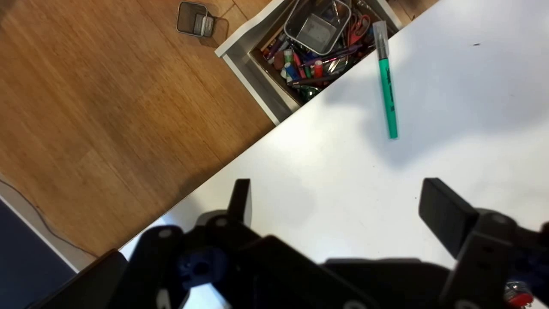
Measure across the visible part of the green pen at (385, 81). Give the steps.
Physical span ≈ 13.4 cm
Edge pixels: (378, 21), (393, 138)
Span in pixels = √((393 − 378)² + (138 − 21)²) = 118 px
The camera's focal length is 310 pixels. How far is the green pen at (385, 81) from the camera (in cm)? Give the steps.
Distance from the camera = focal length × physical span / span in pixels = 310 × 13.4 / 118 = 35.2 cm
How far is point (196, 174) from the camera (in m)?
1.249
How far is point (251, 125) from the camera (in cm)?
116.1
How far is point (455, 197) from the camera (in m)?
0.134
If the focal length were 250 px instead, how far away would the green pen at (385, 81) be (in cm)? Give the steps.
Distance from the camera = focal length × physical span / span in pixels = 250 × 13.4 / 118 = 28.4 cm
